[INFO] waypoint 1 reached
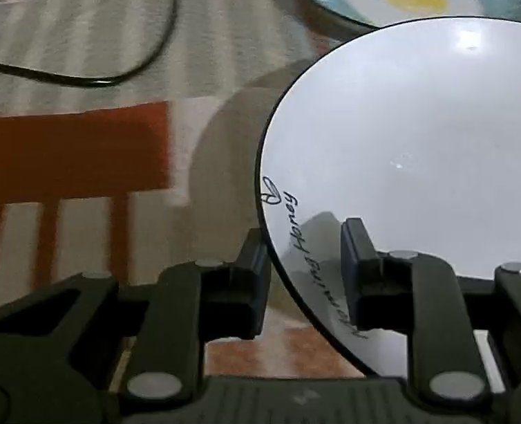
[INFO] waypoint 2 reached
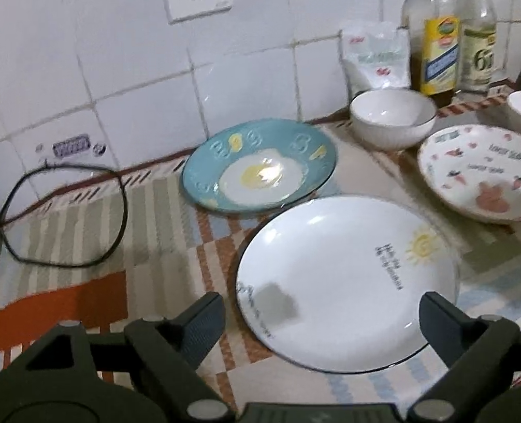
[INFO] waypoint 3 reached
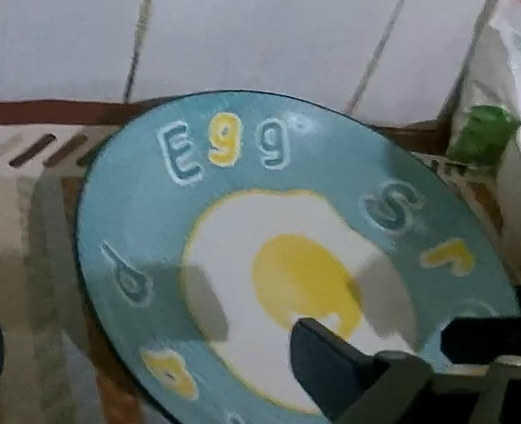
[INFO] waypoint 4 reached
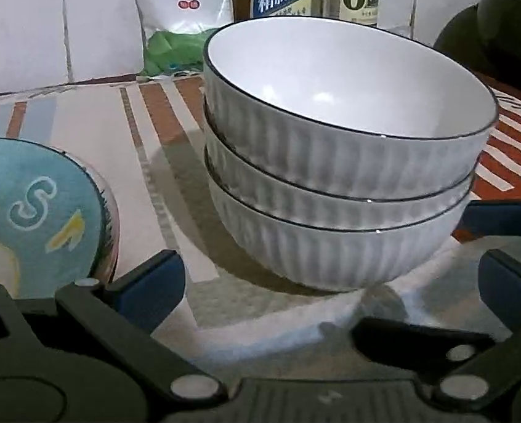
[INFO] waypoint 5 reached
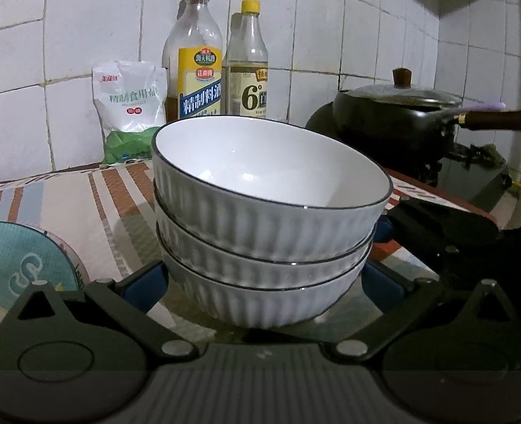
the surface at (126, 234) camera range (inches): 9.6
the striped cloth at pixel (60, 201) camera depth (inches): 11.1
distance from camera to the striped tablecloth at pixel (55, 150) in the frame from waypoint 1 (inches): 11.5
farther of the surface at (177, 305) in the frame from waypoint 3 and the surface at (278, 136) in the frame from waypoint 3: surface at (278, 136) in the frame from waypoint 3
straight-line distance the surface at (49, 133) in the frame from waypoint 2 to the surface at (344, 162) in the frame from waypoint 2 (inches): 17.3
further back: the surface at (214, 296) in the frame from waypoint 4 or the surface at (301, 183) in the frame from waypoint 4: surface at (214, 296) in the frame from waypoint 4
